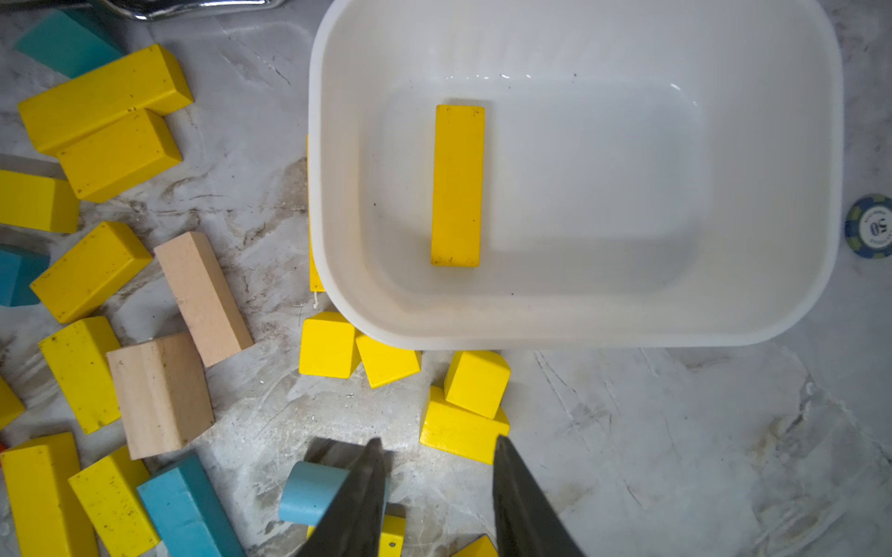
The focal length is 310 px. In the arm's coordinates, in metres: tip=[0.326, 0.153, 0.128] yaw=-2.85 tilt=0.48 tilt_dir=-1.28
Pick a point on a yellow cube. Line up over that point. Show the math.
Yellow cube: at (478, 383)
Going straight down, the gripper lands at: (440, 362)
Gap right in the picture ≈ 0.021 m
Gap up in the picture ≈ -0.004 m
Picture right, in the arm's axes = (cos(yaw), sin(yaw)) = (cos(-2.85), sin(-2.85)) = (-0.958, -0.287)
Picture up, in the arm's axes = (-sin(yaw), cos(yaw)) = (0.287, -0.958)
Move = gap right · picture right + gap up · picture up = 0.021 · (-0.958, -0.287) + (-0.004) · (0.287, -0.958) = (-0.021, -0.002) m
Goal = tip + move = (0.326, 0.153) + (-0.021, -0.002) = (0.305, 0.151) m
Distance to move = √((-0.021)² + (-0.002)²) = 0.021 m
Lined up before the move (within 0.02 m)? 0.021 ≥ 0.02, so no
